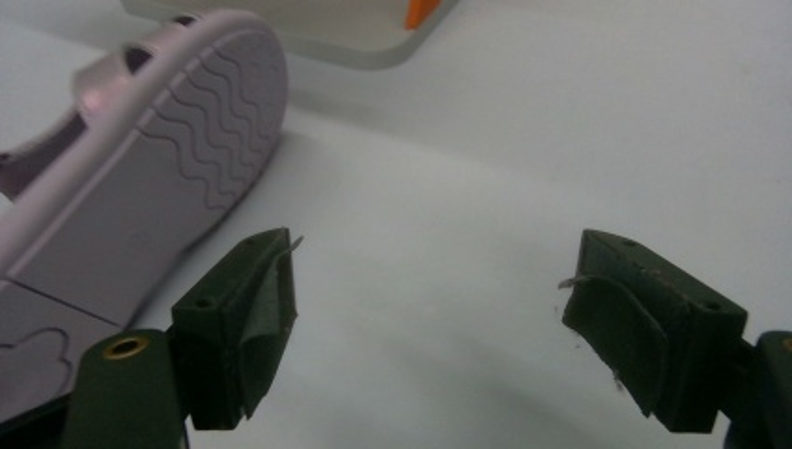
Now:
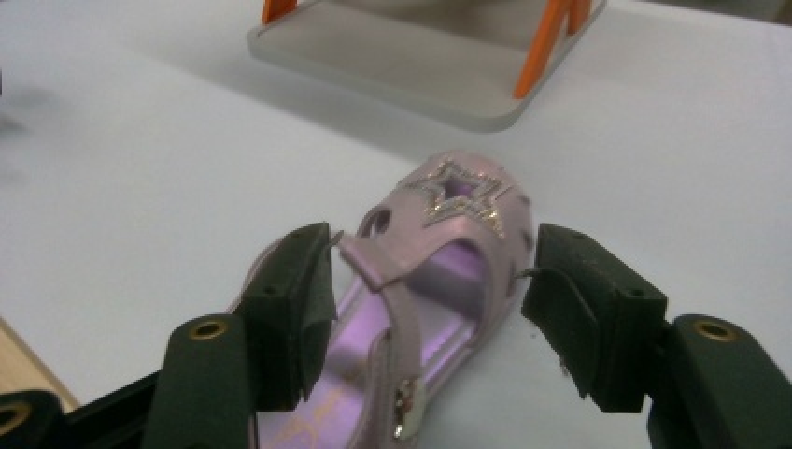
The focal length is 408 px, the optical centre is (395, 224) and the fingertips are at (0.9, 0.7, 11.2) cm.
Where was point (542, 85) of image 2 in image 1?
[441, 15]
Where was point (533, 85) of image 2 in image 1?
[428, 14]
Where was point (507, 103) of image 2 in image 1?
[397, 35]
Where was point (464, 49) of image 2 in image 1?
out of view
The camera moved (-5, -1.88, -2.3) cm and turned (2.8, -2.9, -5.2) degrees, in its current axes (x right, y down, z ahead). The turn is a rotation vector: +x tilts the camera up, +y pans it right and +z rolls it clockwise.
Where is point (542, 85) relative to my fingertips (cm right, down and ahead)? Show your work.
Same point in image 1: (441, 15)
Lens distortion: small
Corrected for the turn = (441, 15) rotated by (-2.8, 2.9, 5.2) degrees = (478, 44)
Shift in x = 478 − 542 = -64 px
Pixels from centre = 478 − 395 = 83 px
Depth = (focal length × move right − pixels from centre × move ahead) ÷ shift = (408 × (-5) − 83 × (-2.3)) ÷ (-64) = (-2040 − (-190.9)) ÷ (-64) = -1849.1 ÷ (-64) = 28.9 cm
Right of the camera = (x − centre x) × depth ÷ focal length = (542 − 395) × 28.9 ÷ 408 = 10.4 cm
Down from the camera = (y − centre y) × depth ÷ focal length = (85 − 224) × 28.9 ÷ 408 = -9.8 cm
From the fingertips = (right, down, depth) − fingertips = (10.4, -9.8, 28.9) − (0.9, 0.7, 11.2) = (9.5, -10.5, 17.7) cm
Between the fingers? no
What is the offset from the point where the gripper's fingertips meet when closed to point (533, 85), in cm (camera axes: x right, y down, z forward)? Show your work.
Same point in image 1: (428, 14)
Lens distortion: small
Corrected for the turn = (428, 14) rotated by (-2.8, 2.9, 5.2) degrees = (466, 42)
Shift in x = 466 − 533 = -67 px
Pixels from centre = 466 − 395 = 71 px
Depth = (focal length × move right − pixels from centre × move ahead) ÷ shift = (408 × (-5) − 71 × (-2.3)) ÷ (-67) = (-2040 − (-163.3)) ÷ (-67) = -1876.7 ÷ (-67) = 28.0 cm
Right of the camera ≈ 9.6 cm
Down from the camera ≈ -9.7 cm
From the fingertips = (right, down, depth) − fingertips = (9.6, -9.7, 28.0) − (0.9, 0.7, 11.2) = (8.7, -10.4, 16.8) cm
Between the fingers? no
